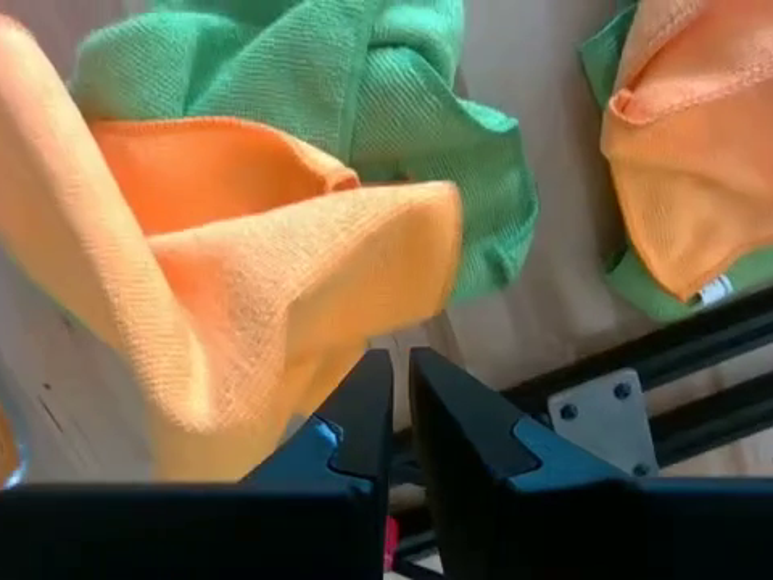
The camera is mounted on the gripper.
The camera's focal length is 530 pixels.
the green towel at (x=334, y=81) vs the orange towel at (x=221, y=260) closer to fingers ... the orange towel
